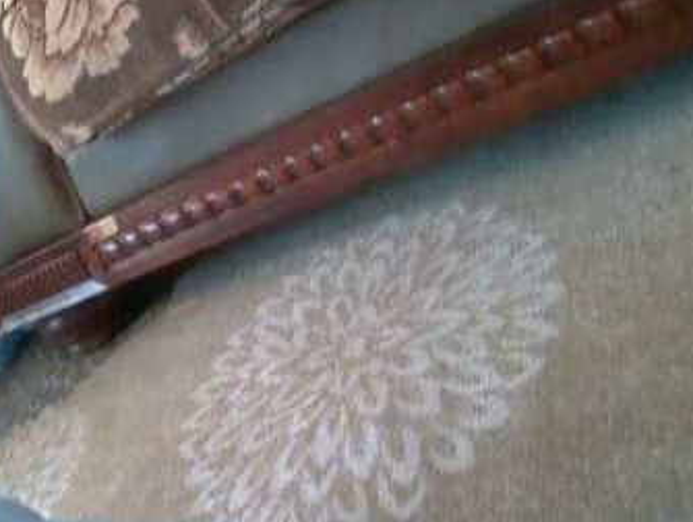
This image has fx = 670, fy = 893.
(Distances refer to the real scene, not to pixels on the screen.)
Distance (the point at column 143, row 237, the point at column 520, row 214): 20.0 inches
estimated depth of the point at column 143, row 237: 37.4 inches
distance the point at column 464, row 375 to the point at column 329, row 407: 5.7 inches
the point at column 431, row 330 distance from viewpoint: 28.5 inches
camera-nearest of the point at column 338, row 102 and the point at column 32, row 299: The point at column 338, row 102
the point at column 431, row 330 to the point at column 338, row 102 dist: 9.7 inches
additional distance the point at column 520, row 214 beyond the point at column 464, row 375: 6.1 inches
